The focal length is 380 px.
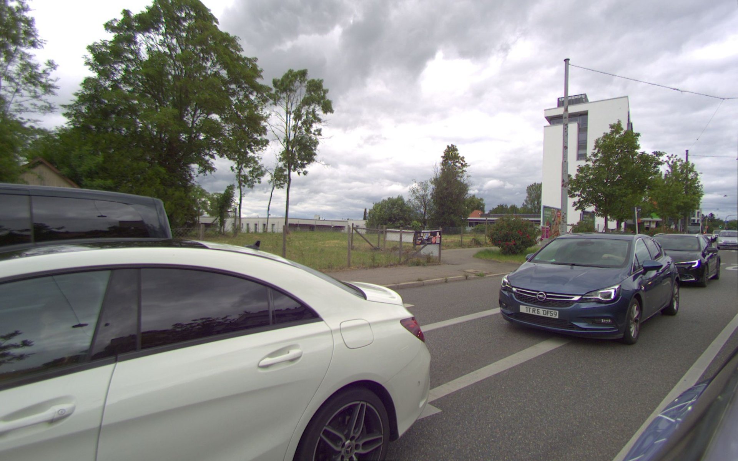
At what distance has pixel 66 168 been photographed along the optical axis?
19.4m

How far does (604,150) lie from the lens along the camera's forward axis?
88.1 ft

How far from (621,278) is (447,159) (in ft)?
203

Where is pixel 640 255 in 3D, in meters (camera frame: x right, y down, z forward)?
(4.05, 0.41, 5.59)

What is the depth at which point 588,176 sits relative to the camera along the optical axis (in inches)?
1050

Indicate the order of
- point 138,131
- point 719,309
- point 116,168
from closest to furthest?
point 719,309 < point 116,168 < point 138,131

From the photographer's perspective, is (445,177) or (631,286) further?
(445,177)

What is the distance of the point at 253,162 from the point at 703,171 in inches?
1974

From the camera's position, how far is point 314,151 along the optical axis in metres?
31.5

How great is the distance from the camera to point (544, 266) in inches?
226

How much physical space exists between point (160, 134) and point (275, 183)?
1821cm

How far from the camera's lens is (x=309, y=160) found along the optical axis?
103 feet

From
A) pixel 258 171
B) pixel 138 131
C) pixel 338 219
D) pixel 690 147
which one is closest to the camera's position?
pixel 138 131

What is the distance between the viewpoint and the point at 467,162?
67223mm

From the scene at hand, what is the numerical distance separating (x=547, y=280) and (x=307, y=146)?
1106 inches

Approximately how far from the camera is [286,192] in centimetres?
3307

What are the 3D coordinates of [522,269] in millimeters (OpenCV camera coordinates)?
(2523, 663, 6086)

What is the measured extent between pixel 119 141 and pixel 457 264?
19.5 meters

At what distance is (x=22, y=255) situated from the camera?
1.40 meters

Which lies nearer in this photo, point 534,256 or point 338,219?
point 534,256

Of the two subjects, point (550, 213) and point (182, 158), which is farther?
point (550, 213)

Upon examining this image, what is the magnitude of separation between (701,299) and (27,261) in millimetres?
10887

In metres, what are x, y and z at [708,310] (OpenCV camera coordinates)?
(6.35, 1.50, 7.03)
